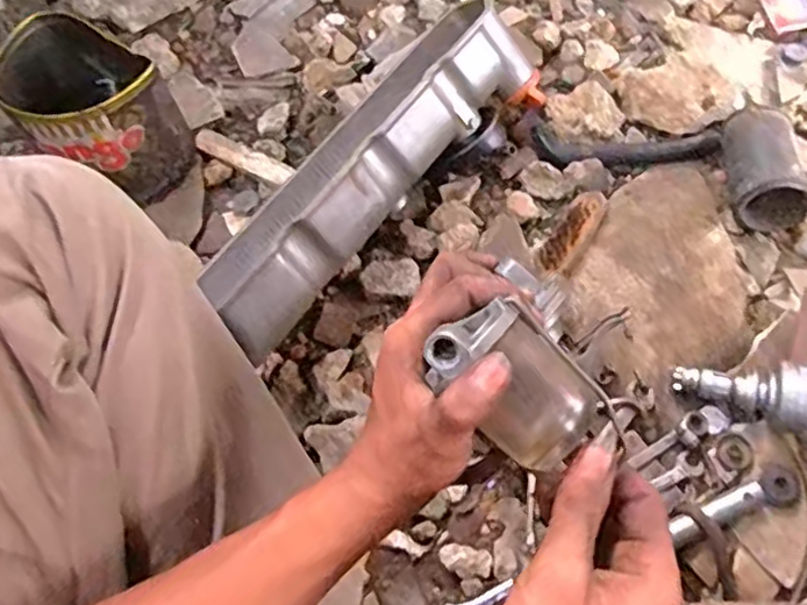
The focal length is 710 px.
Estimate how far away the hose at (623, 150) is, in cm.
81.3
